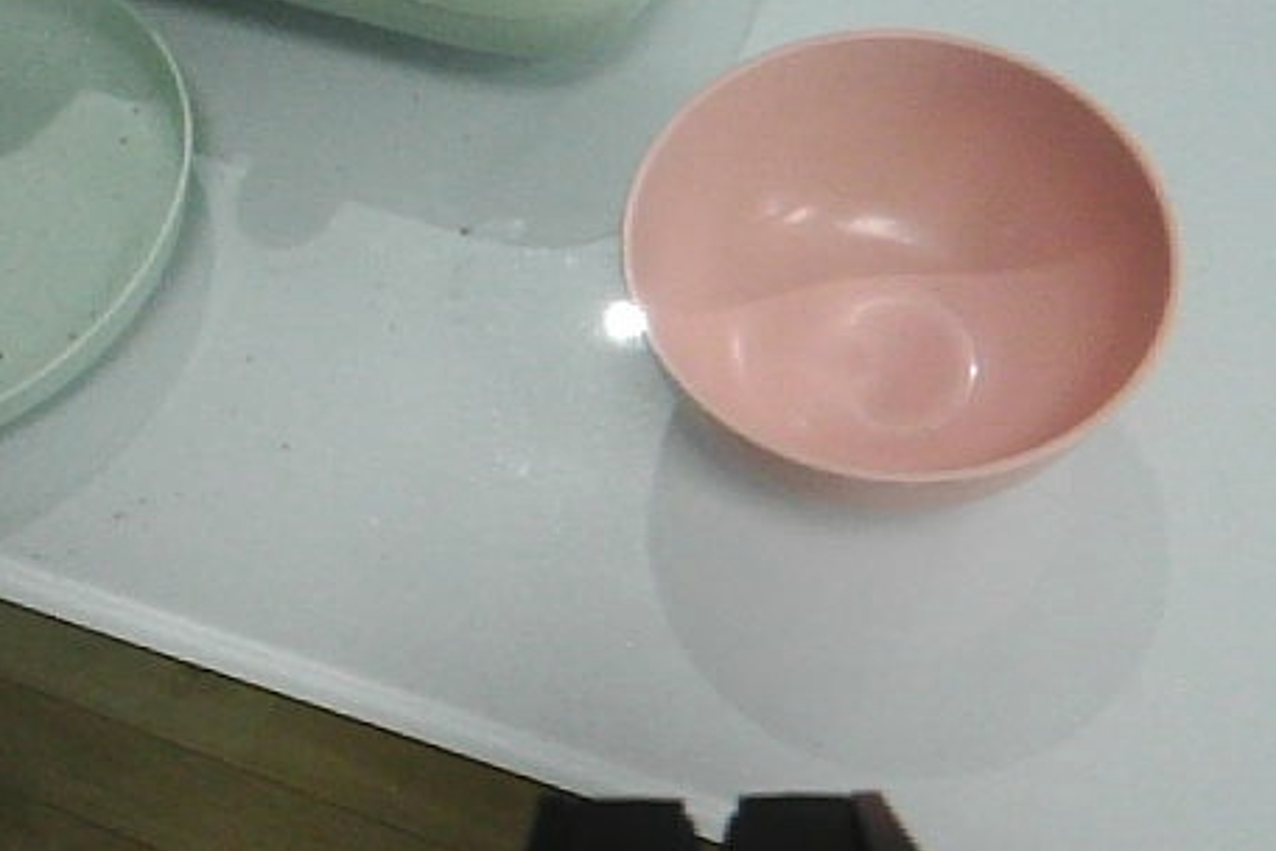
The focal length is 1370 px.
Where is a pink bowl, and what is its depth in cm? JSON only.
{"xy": [902, 244], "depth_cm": 39.5}
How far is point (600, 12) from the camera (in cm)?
39.3
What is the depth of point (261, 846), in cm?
111.1
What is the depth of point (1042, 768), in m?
0.34
